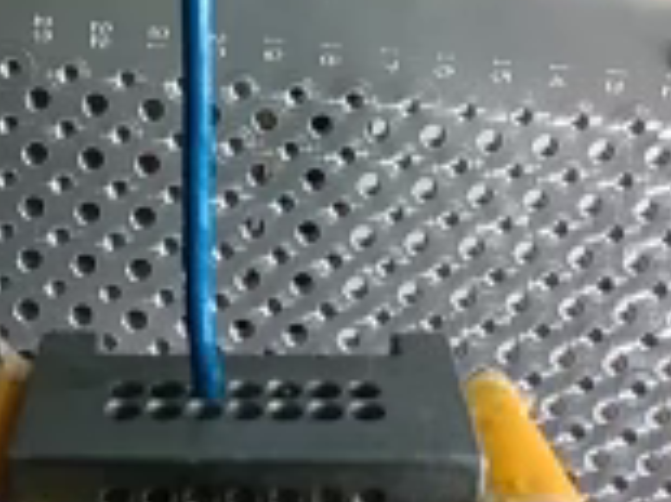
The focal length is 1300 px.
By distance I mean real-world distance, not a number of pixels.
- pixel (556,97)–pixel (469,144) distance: 3 cm
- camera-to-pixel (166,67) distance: 45 cm
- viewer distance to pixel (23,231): 46 cm
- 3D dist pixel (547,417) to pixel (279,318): 11 cm
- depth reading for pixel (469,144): 46 cm
